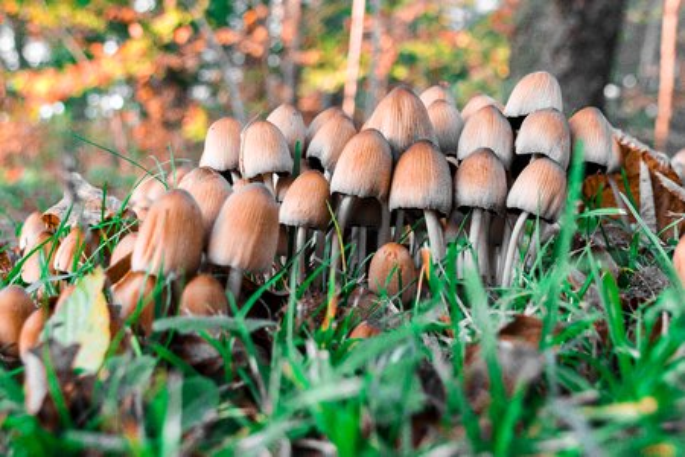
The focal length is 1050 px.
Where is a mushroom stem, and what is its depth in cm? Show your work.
Pixel: (341, 227)
Edge pixels: (331, 273), (347, 195)
Apparent size = √((347 - 331)² + (273 - 195)²) = 80 px
True size ≈ 3.9 cm
Distance = focal length × true size / apparent size = 1050 × 3.9 / 80 = 51.2 cm
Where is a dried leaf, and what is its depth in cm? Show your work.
Pixel: (84, 322)
Edge pixels: (82, 369), (89, 274)
Apparent size = √((89 - 82)² + (369 - 274)²) = 95 px
True size ≈ 3.5 cm
Distance = focal length × true size / apparent size = 1050 × 3.5 / 95 = 38.7 cm
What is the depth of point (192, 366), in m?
0.398
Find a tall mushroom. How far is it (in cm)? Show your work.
Pixel: (535, 201)
Edge pixels: (503, 285), (553, 160)
Apparent size = √((553 - 503)² + (285 - 160)²) = 135 px
True size ≈ 6.3 cm
Distance = focal length × true size / apparent size = 1050 × 6.3 / 135 = 49.0 cm
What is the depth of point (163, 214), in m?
0.416
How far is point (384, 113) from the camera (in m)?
0.526
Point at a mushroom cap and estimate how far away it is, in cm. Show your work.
Pixel: (245, 230)
Edge pixels: (233, 267), (261, 185)
Apparent size = √((261 - 233)² + (267 - 185)²) = 87 px
True size ≈ 3.5 cm
Distance = focal length × true size / apparent size = 1050 × 3.5 / 87 = 42.2 cm
